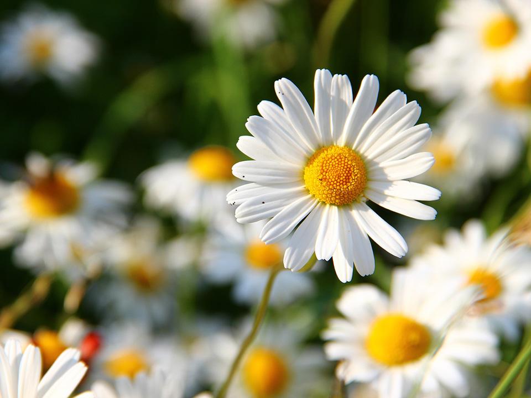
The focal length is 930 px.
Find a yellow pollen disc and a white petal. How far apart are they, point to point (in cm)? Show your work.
Yellow pollen disc: at (397, 340), depth ~ 22.0 cm
White petal: at (360, 109), depth ~ 19.2 cm
Difference across the image ~ 5.3 cm
Depth difference = 22.0 - 19.2 = 2.8 cm
Total distance = sqrt(difference across the image**2 + depth difference**2) = sqrt(5.3**2 + 2.8**2) = 6.0 cm
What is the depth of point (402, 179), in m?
0.20
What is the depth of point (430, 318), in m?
0.23
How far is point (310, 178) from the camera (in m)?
0.19
